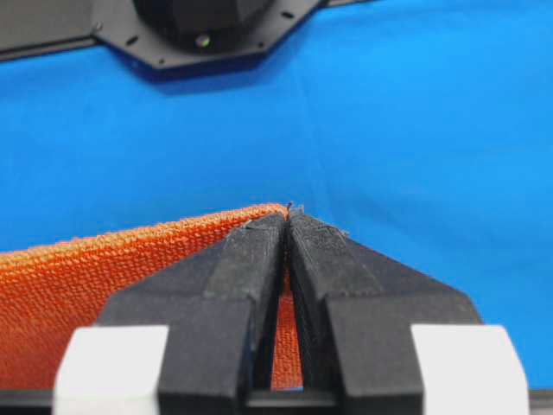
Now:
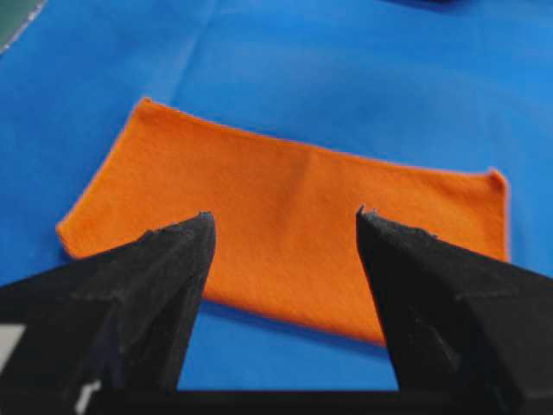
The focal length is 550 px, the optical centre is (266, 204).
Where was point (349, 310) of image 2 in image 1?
out of view
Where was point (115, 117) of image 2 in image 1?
out of view
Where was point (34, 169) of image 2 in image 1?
out of view
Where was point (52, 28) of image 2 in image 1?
out of view
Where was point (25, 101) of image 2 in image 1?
out of view
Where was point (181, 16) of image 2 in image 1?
out of view
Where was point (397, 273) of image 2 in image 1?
on the gripper
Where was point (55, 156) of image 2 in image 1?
out of view
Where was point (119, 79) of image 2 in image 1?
out of view
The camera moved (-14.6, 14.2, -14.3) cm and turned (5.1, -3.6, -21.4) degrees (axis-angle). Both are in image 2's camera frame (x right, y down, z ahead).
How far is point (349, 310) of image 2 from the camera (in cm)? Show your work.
In image 1: out of view, so can't triangulate
Estimated depth ≈ 33.2 cm
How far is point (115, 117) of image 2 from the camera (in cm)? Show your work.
In image 1: out of view, so can't triangulate
Estimated depth ≈ 44.7 cm
